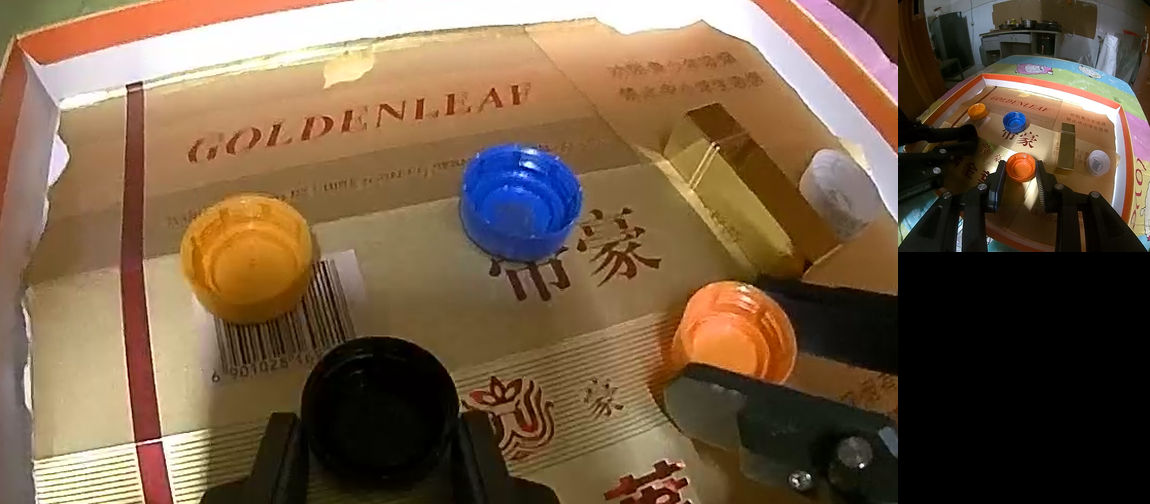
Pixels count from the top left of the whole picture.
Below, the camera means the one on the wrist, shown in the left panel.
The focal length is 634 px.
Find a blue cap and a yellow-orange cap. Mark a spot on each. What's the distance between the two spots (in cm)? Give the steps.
Blue cap: pixel (521, 199), depth ≈ 15.7 cm
Yellow-orange cap: pixel (249, 256), depth ≈ 14.3 cm
Offset across the image ≈ 6.8 cm
Depth offset = 15.7 − 14.3 = 1.4 cm
Straight-line distance = √(offset across the image² + depth offset²) = √(6.8² + 1.4²) = 6.9 cm
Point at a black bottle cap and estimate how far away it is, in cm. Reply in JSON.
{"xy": [381, 405], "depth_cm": 12.1}
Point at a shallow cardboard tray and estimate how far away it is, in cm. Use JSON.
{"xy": [390, 33], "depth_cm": 21.7}
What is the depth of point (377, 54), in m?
0.215
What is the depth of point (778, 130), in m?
0.198
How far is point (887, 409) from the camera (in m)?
0.134
